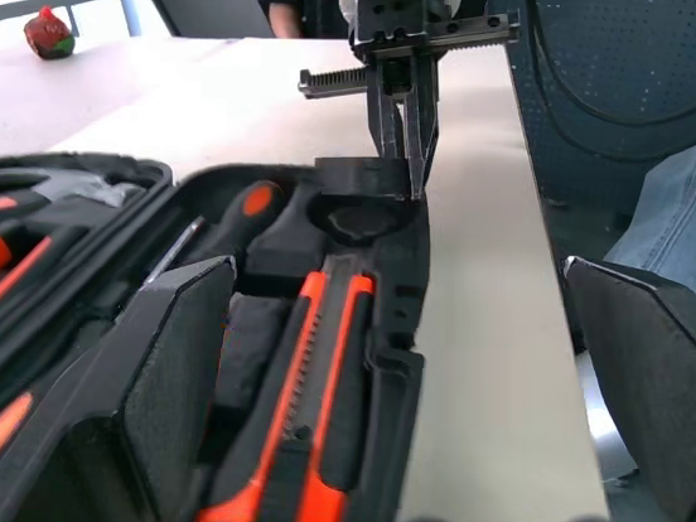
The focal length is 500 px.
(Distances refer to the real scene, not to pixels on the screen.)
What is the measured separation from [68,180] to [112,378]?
283 millimetres

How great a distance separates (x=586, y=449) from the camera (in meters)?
0.168

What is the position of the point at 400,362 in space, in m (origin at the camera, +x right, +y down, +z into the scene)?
(0.018, 0.034, 0.168)

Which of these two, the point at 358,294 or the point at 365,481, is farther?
the point at 358,294

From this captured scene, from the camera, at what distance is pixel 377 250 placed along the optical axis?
0.751 ft

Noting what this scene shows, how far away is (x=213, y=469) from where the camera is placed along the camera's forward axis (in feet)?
0.503

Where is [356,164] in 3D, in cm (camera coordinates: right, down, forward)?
(0.4, -5.1, 26.3)

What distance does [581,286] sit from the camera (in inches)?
3.89

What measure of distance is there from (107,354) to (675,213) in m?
0.806

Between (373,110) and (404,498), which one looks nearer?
(404,498)

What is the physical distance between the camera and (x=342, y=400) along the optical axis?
16.6 cm

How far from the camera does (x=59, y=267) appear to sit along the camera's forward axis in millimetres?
213

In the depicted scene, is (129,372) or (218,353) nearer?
(129,372)

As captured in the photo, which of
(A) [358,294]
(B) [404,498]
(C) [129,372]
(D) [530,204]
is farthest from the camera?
(D) [530,204]

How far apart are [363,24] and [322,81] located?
0.168 ft

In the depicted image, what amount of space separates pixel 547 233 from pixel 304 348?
0.163 m

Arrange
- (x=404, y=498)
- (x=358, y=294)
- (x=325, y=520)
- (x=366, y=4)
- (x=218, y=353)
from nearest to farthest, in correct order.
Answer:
(x=218, y=353) < (x=325, y=520) < (x=404, y=498) < (x=358, y=294) < (x=366, y=4)

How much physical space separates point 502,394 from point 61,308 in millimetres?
172

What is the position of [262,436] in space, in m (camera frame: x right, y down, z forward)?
(-0.027, 0.056, 0.162)

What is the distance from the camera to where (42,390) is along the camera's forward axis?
166 mm

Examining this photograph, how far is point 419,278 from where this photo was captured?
0.208 m

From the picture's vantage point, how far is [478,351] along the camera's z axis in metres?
0.210

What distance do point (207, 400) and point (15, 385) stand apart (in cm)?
12.2
